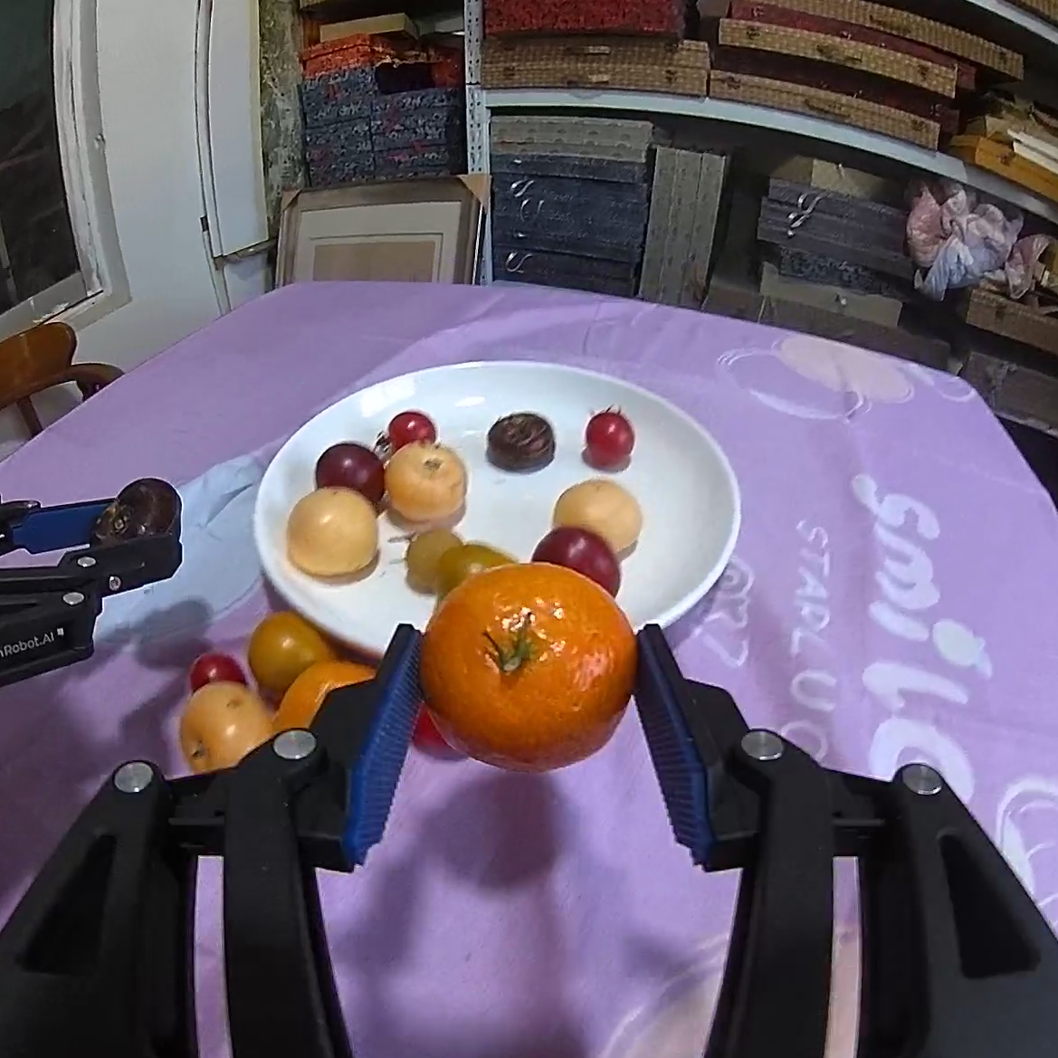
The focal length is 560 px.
- Which would a tape measure from the camera show a smaller reading for, the orange at column 527, row 659 or the dark brown fruit at column 522, row 439?
- the orange
- After mirroring the image top-to-bottom, which would appear higher, the dark brown fruit at column 522, row 439 or the small red tomato at column 215, row 667?
- the small red tomato
- If a cord tied at the lens exactly reached the dark brown fruit at column 522, row 439, would it be too short for the small red tomato at column 215, row 667?
- no
- Which is horizontally closer to the image's left edge, the small red tomato at column 215, row 667 or the dark brown fruit at column 522, row 439?
- the small red tomato
- If I tell a helper to swap the dark brown fruit at column 522, row 439 with the small red tomato at column 215, row 667, in which direction would they carry the dark brown fruit at column 522, row 439 across the image, right or left?
- left
- Suppose a depth sensor's output is colored so far things are bright and near things are dark. Which of the orange at column 527, row 659 or the small red tomato at column 215, row 667 shows up brighter?
- the small red tomato
